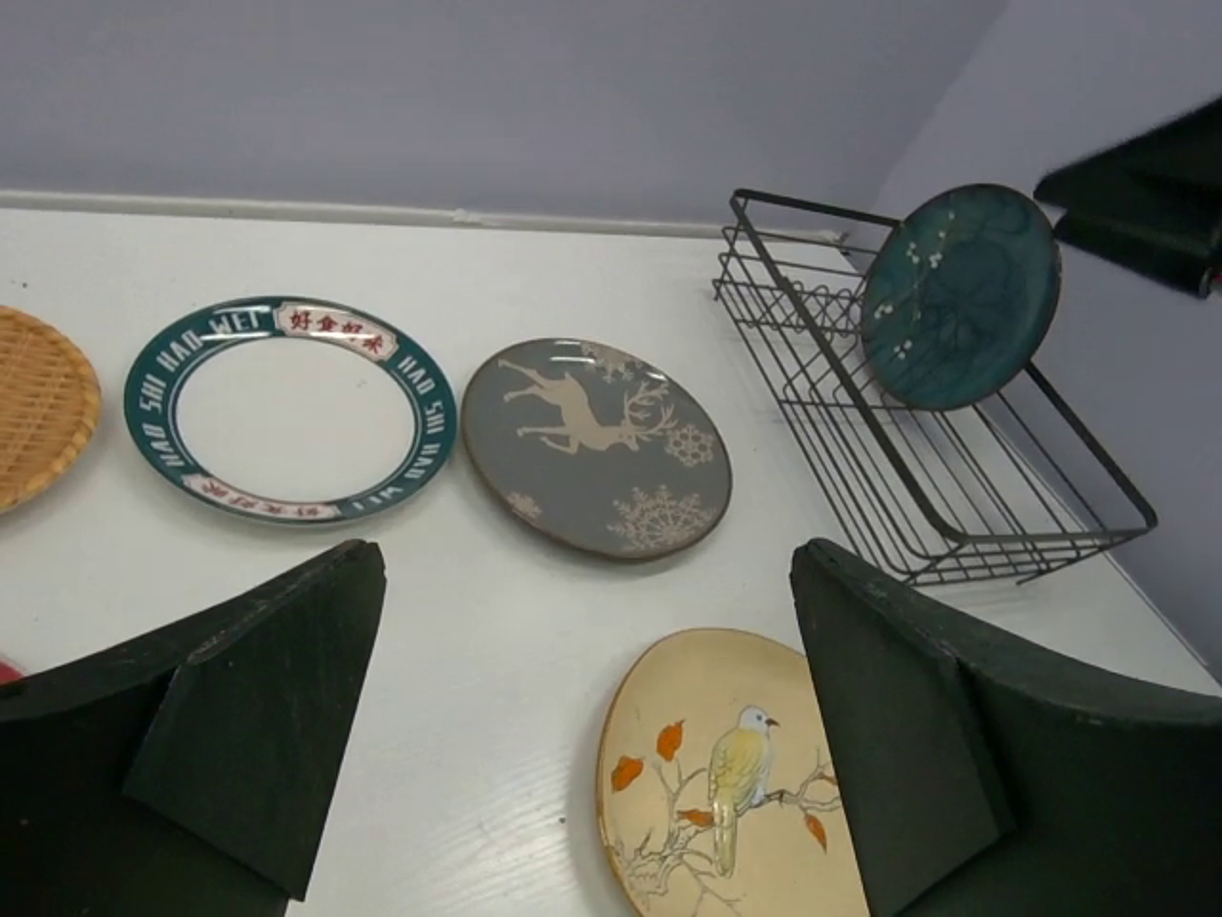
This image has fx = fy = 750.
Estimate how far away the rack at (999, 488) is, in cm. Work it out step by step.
Actual size ~ 45.1 cm
Opposite edges: (732, 197), (1040, 574)
Size in pixels = sqrt((1040 - 732)**2 + (574 - 197)**2) = 487 px
Distance from the camera = focal length * actual size / size in pixels = 750 * 45.1 / 487 = 69.5 cm
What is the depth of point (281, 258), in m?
0.588
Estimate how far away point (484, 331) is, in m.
0.616
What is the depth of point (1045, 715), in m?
0.064
